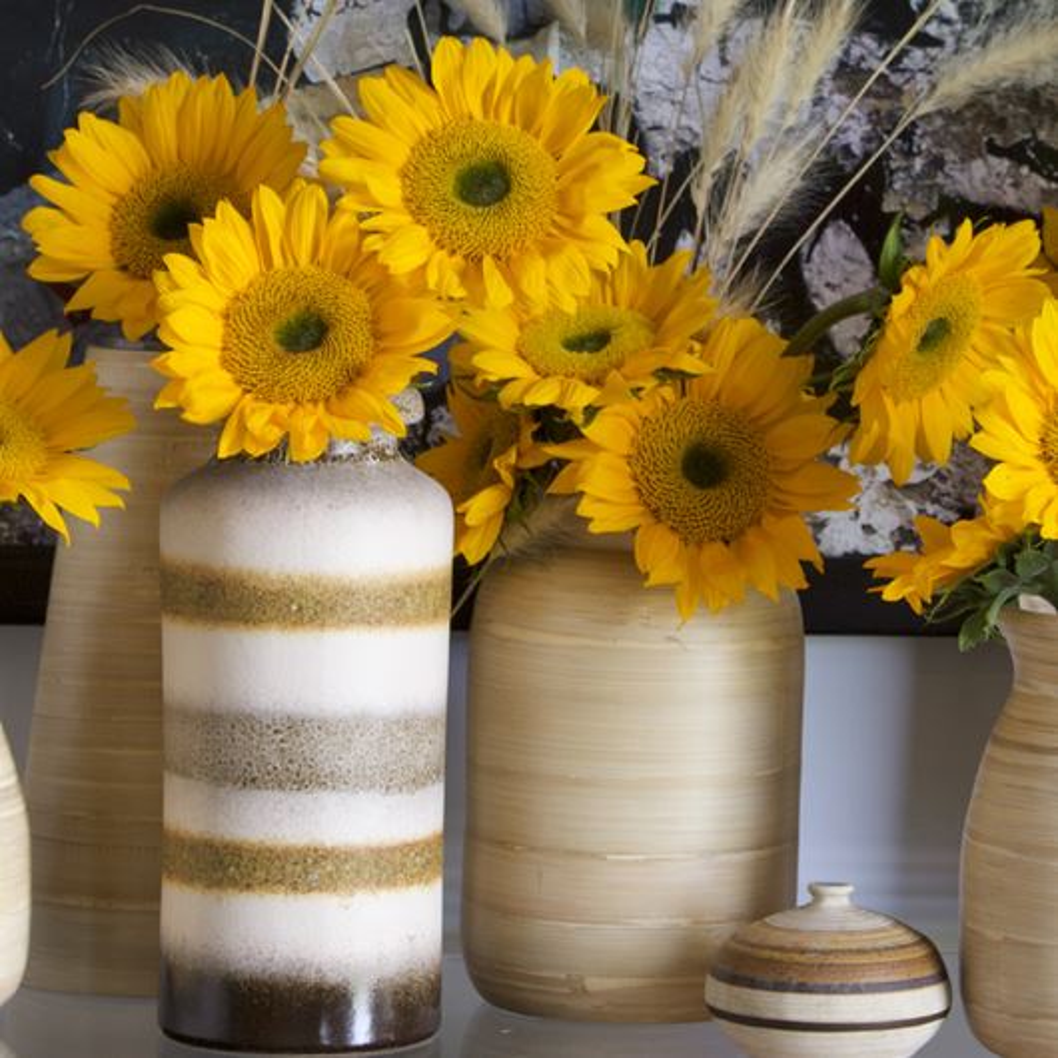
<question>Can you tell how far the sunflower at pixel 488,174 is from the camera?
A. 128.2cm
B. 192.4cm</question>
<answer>A</answer>
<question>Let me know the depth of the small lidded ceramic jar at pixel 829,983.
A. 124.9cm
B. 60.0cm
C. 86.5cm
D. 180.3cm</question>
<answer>A</answer>
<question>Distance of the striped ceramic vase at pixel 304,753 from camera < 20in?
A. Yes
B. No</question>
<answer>B</answer>
